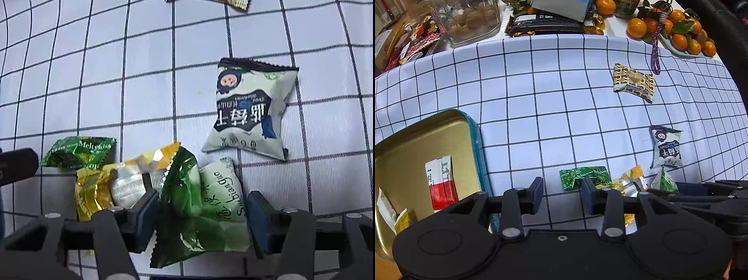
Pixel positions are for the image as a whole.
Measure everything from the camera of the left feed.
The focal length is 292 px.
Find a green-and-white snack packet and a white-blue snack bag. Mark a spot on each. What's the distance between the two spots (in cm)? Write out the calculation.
Green-and-white snack packet: pixel (213, 214), depth ≈ 13.3 cm
White-blue snack bag: pixel (250, 108), depth ≈ 16.0 cm
Offset across the image ≈ 5.5 cm
Depth offset = 16.0 - 13.3 = 2.7 cm
Straight-line distance = sqrt(offset across the image^2 + depth offset^2) = sqrt(5.5^2 + 2.7^2) = 6.1 cm
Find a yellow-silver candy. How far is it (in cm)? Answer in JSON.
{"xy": [131, 183], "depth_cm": 17.4}
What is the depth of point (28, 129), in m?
0.231
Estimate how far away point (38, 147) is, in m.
0.223
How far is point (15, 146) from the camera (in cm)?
23.2
